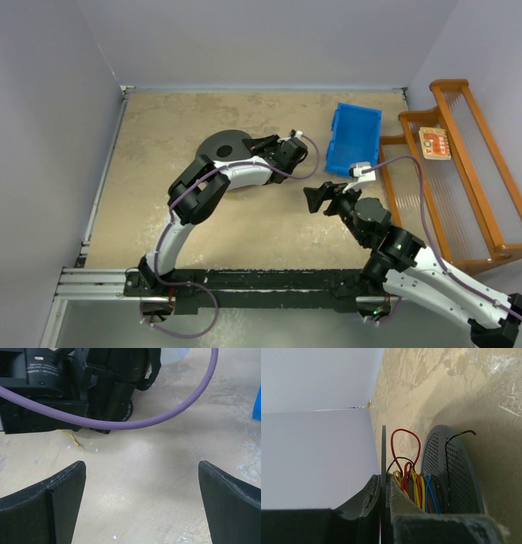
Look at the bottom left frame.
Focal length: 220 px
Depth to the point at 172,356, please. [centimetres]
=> About 29.3 cm
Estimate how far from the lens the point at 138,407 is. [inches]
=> About 17.0 in
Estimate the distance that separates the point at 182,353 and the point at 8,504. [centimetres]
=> About 28.2 cm
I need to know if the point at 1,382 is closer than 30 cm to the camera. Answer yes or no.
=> Yes
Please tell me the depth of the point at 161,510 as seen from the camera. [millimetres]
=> About 332 mm
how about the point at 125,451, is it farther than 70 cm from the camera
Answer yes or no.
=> No
